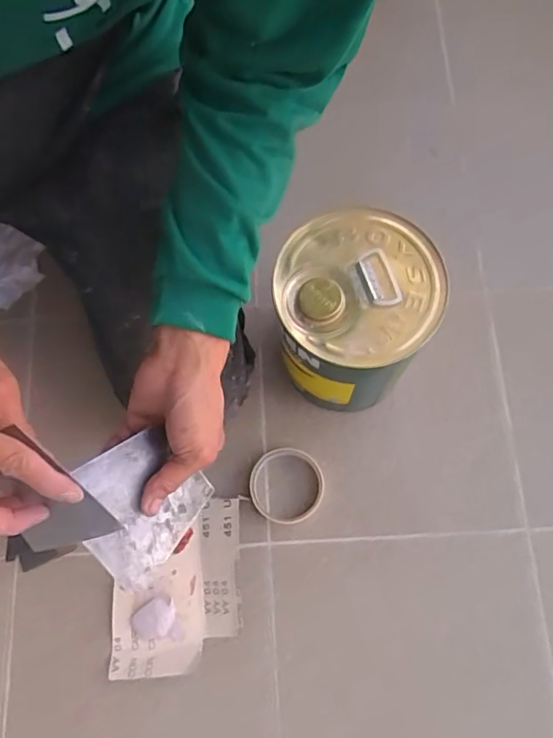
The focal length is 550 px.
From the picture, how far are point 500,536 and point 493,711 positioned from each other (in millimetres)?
184

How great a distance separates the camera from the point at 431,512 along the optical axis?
634mm

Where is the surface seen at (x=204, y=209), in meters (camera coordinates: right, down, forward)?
(-0.052, -0.115, 0.400)

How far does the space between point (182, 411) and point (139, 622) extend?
337 mm

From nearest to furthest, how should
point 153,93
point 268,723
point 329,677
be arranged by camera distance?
point 153,93 < point 268,723 < point 329,677

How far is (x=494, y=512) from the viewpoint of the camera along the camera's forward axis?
62.9cm

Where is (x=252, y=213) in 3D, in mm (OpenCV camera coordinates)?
(-18, -115, 408)

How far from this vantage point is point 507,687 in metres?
0.600

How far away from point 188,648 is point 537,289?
86.7cm

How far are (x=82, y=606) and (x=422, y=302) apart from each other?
1.659 feet

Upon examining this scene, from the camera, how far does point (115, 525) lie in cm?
37.2

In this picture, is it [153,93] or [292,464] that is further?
[292,464]

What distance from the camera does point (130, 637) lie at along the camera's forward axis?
0.615 meters

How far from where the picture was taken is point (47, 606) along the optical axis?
63.5cm

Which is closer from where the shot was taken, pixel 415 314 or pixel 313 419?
pixel 415 314

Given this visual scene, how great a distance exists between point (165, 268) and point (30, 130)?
0.187 metres

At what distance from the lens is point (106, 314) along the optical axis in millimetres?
552

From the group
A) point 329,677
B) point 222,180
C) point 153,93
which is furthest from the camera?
point 329,677

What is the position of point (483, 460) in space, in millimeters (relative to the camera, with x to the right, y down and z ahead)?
(242, 106, 643)

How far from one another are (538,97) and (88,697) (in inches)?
46.24

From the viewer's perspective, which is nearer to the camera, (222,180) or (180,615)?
(222,180)

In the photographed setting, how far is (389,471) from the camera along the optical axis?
654 millimetres

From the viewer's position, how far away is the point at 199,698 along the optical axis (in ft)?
1.980
